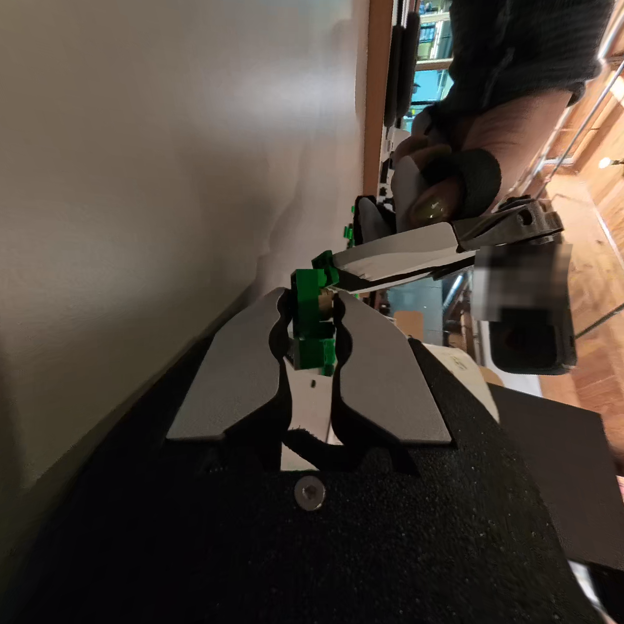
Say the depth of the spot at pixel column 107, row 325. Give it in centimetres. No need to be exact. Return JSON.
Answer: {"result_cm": 6}
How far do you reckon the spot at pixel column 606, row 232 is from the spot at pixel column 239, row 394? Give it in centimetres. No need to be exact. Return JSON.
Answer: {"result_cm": 508}
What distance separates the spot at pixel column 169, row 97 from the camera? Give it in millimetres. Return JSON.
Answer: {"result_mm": 70}
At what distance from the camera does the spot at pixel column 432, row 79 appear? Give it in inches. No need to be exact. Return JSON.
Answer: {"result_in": 195}
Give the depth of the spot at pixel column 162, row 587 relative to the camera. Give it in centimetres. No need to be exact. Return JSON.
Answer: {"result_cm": 4}
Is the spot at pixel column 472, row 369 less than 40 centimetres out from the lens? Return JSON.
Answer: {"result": false}
